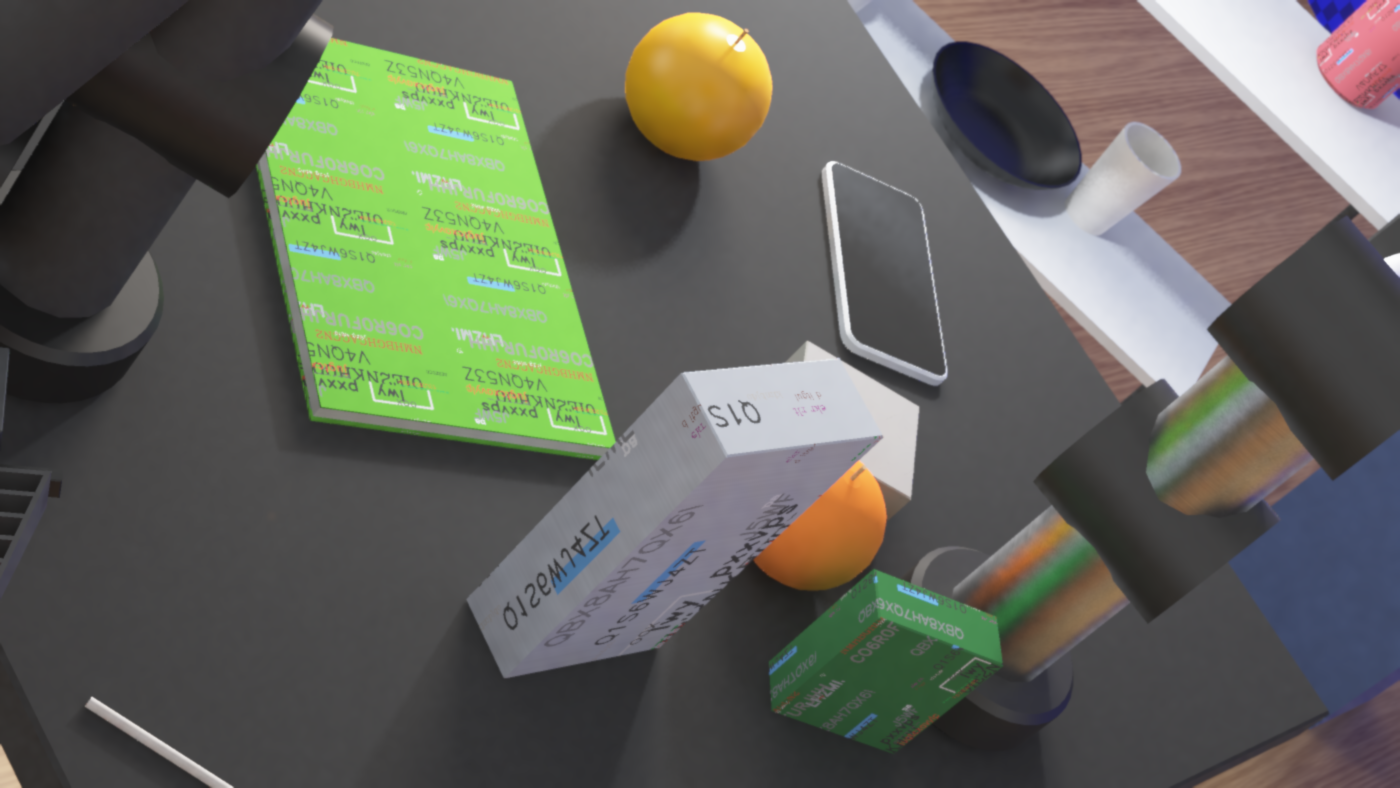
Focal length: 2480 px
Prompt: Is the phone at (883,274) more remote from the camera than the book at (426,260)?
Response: Yes

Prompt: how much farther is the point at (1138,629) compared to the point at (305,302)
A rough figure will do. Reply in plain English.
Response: Compared with the point at (305,302), the point at (1138,629) is farther from the lens by 24cm.

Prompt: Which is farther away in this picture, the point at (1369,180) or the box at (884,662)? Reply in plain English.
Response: Comparing how far the point at (1369,180) and the box at (884,662) are from the camera, the farther is the point at (1369,180).

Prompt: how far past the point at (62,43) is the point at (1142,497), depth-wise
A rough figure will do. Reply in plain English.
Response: The front-to-back separation from the point at (62,43) back to the point at (1142,497) is 25cm.

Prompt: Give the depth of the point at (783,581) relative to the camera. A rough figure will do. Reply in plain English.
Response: The point at (783,581) sits 121cm from the camera.

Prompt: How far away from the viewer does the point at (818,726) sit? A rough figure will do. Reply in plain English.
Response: The camera is separated from the point at (818,726) by 119cm.

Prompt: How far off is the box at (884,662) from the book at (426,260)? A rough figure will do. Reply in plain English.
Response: Between the book at (426,260) and the box at (884,662), the distance is 29cm.

